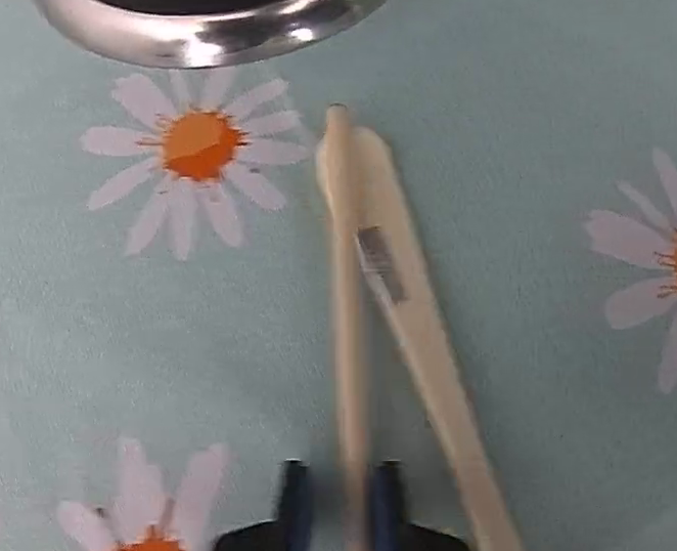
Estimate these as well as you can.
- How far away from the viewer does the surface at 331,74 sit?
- 15.4cm
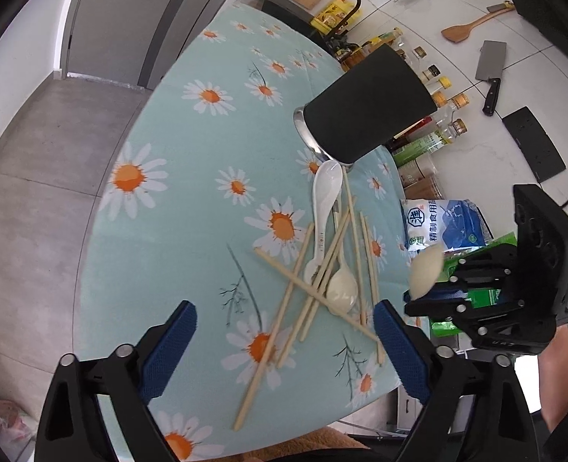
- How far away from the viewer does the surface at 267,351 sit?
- 15.3cm
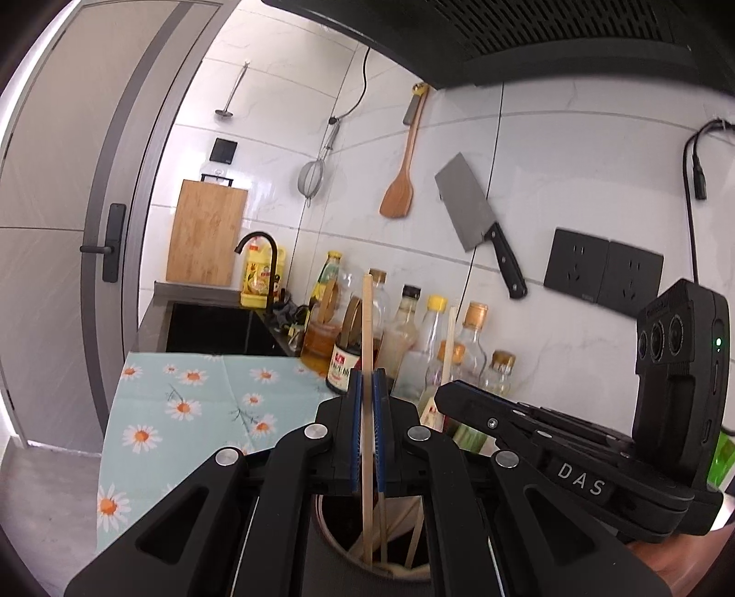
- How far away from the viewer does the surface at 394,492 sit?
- 6.5cm
